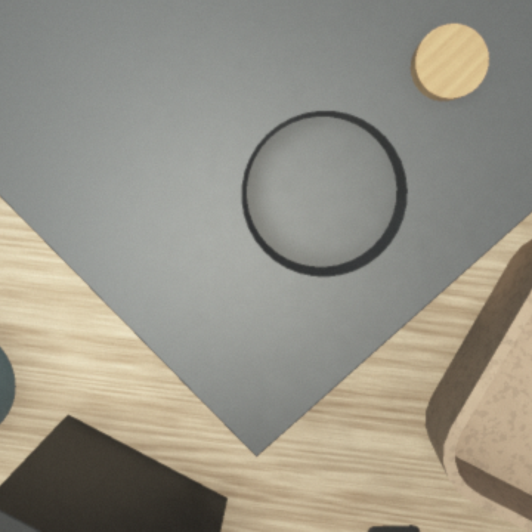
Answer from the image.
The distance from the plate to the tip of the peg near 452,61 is 0.7 centimeters.
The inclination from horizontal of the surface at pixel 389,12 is 0°.
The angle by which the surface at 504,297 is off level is 90°.
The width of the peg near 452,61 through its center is 1.6 centimeters.
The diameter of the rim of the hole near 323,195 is 4.1 centimeters.
